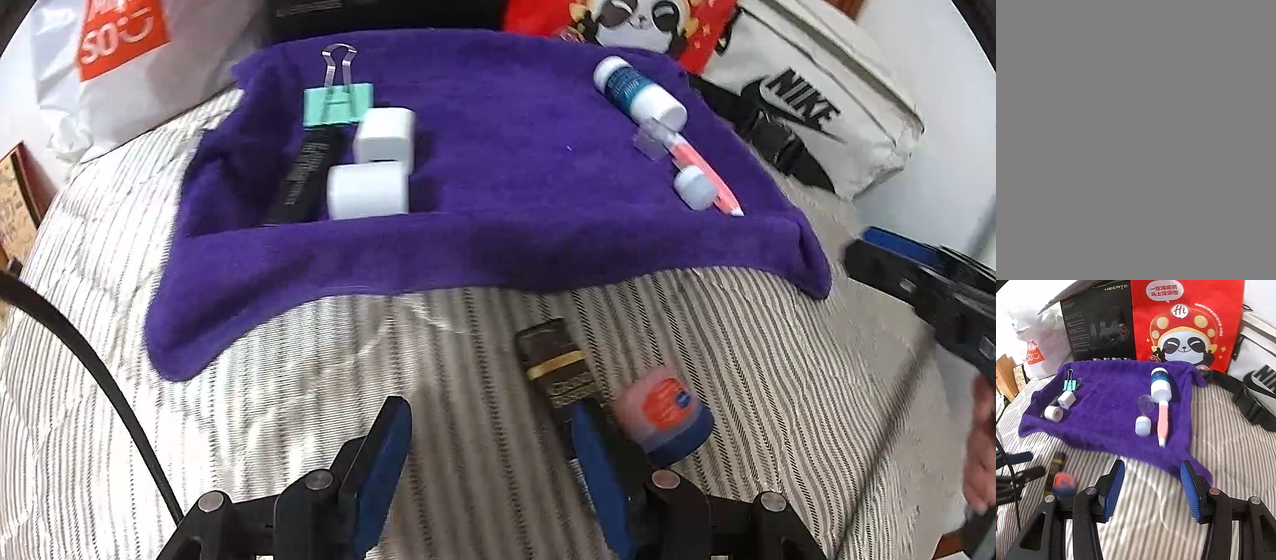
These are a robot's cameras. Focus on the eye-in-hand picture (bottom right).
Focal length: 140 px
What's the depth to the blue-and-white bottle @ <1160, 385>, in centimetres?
24 centimetres
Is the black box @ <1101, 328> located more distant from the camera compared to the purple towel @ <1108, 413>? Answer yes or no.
yes
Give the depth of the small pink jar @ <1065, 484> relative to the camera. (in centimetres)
17 centimetres
